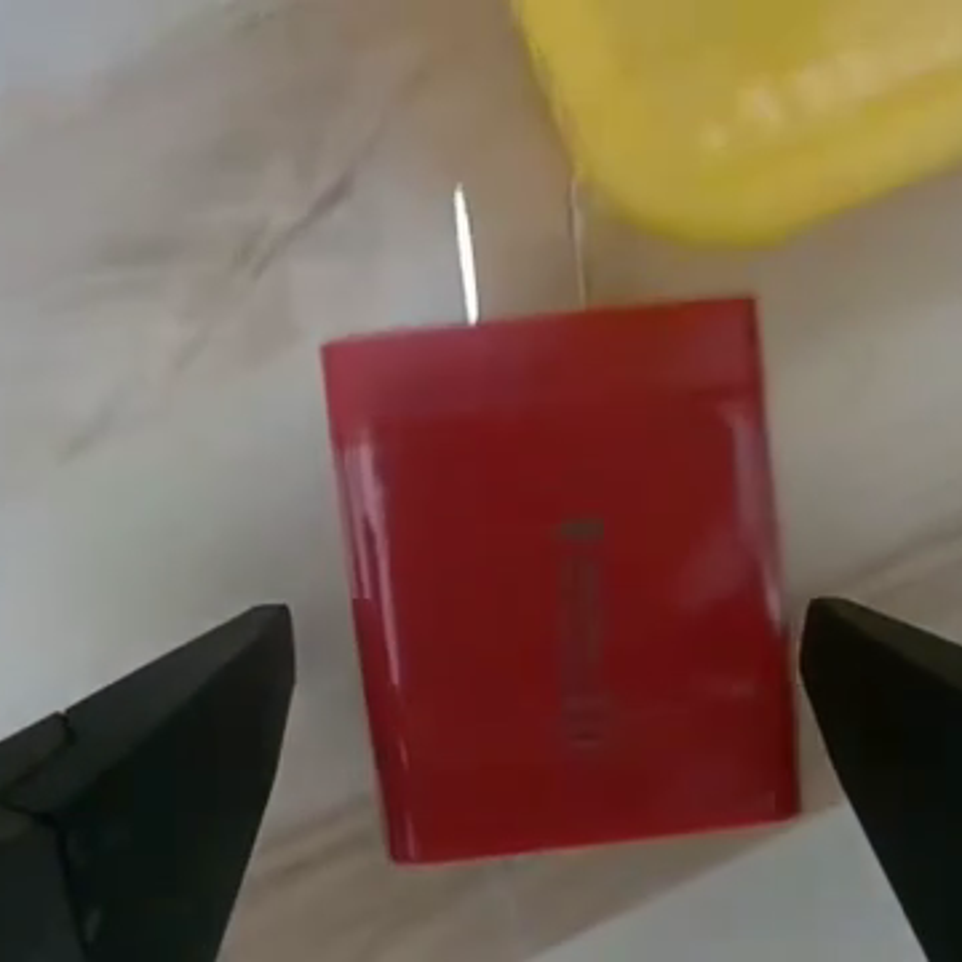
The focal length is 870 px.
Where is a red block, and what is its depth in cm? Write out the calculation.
Pixel: (557, 575)
Edge pixels: (536, 315), (594, 841)
Apparent size = √((594 - 536)² + (841 - 315)²) = 529 px
Actual size ≈ 5.4 cm
Depth = focal length × actual size / apparent size = 870 × 5.4 / 529 = 8.9 cm
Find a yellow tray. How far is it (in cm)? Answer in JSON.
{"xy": [875, 97], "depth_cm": 6.0}
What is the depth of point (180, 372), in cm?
11.3
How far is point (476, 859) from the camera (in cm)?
9.0
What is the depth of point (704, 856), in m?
0.12
